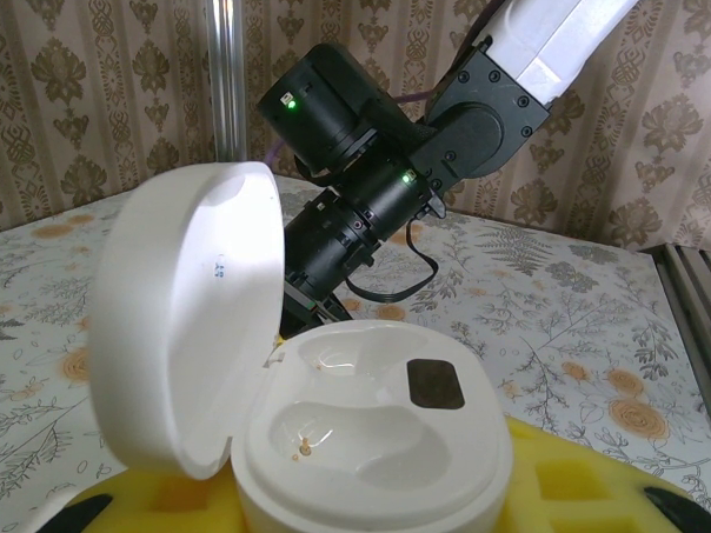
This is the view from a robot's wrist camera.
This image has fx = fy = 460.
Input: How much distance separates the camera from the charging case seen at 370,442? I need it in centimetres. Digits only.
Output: 6.0
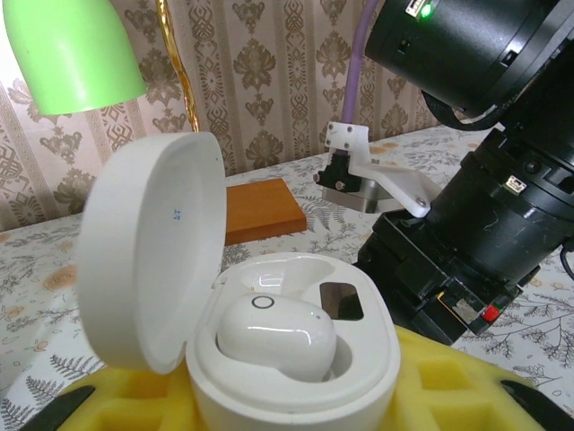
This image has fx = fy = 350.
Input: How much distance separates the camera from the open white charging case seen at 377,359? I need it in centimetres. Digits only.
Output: 5.8
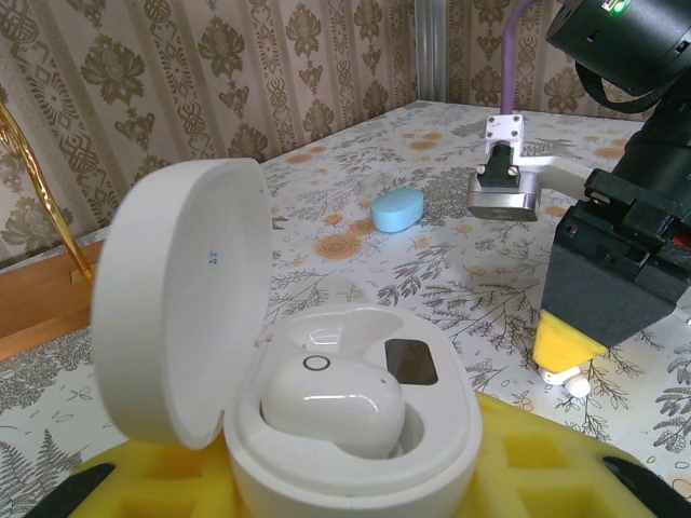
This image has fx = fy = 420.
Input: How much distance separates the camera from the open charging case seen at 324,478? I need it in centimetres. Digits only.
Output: 5.0
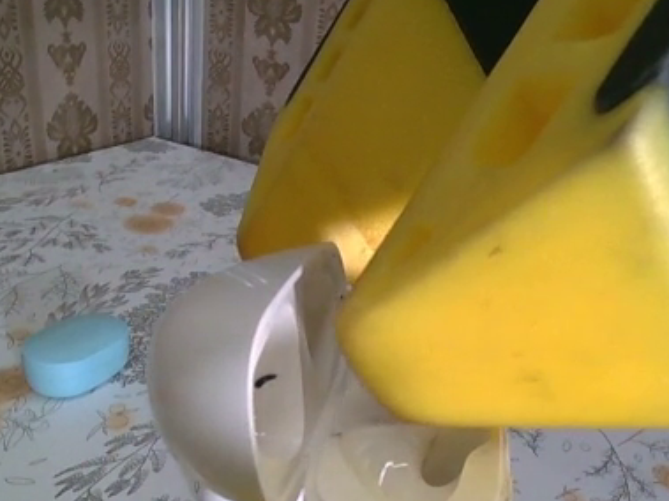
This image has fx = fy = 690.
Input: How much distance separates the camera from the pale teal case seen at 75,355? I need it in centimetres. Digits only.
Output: 36.7
